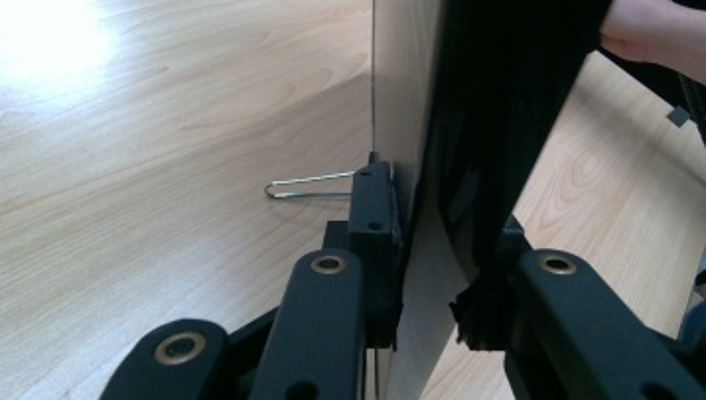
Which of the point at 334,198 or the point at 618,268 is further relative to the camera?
the point at 618,268

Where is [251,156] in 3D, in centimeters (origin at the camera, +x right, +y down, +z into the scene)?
(-7.0, -3.0, 30.2)

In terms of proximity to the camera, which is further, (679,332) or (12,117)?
(679,332)

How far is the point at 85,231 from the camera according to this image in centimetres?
24.3

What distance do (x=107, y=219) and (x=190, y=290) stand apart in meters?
0.06

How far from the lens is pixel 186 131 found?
29.9cm

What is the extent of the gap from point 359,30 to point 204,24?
148mm

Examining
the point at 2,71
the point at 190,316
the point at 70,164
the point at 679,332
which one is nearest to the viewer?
the point at 190,316

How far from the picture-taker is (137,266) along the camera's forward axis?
23.9cm

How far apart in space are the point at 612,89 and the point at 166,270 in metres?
0.53

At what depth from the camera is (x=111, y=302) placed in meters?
0.23

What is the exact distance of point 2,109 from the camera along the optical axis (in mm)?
271

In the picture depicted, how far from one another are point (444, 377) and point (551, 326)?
0.690ft

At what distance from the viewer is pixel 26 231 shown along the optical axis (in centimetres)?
23.5

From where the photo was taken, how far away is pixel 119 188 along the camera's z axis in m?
0.26

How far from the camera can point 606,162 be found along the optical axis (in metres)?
0.42

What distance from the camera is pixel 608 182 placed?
40.3cm

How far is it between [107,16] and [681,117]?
0.64 metres

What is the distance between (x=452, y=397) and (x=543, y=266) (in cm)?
20.3

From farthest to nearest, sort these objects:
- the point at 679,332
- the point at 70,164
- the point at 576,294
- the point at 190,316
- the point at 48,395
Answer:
the point at 679,332, the point at 70,164, the point at 190,316, the point at 48,395, the point at 576,294

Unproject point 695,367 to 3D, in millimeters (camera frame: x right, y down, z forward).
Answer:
(49, 24, 58)

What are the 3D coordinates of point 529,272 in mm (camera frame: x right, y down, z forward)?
(31, 13, 73)

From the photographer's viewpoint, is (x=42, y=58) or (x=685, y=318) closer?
(x=42, y=58)
